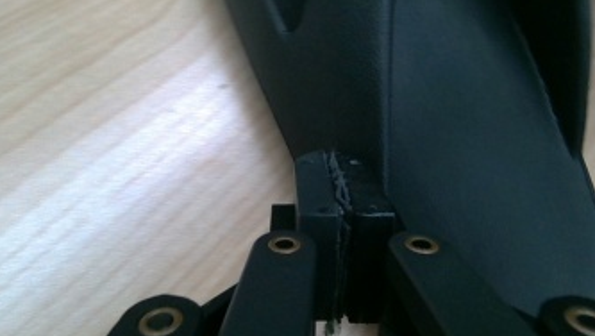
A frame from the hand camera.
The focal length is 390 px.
How far is point (x=276, y=329) away from the sandal at pixel (x=447, y=143)? Report lengths in centimetres.
Around 10.4 centimetres.
I want to know how far point (x=270, y=36) is from point (x=347, y=24). Report lengths in centimetres.
Around 2.2 centimetres.
What's the length of the vector from point (x=302, y=276) to point (x=70, y=159)? Report lengths in centimetres.
Around 8.4 centimetres.
Is the sandal at pixel (x=447, y=143) or is point (x=276, y=329) the farther one from the camera?
The sandal at pixel (x=447, y=143).
whether point (x=302, y=276) is farther from the viewer than point (x=70, y=159)
Reply YES or NO.
NO.
How much farther from the viewer is point (x=231, y=99) than point (x=347, y=24)? Report lengths in centimetres.
Around 2.4 centimetres.
Estimate how far point (x=220, y=258) lies from point (x=231, y=99) in the physical scene. Report lengths in centimetres.
Around 5.3 centimetres.
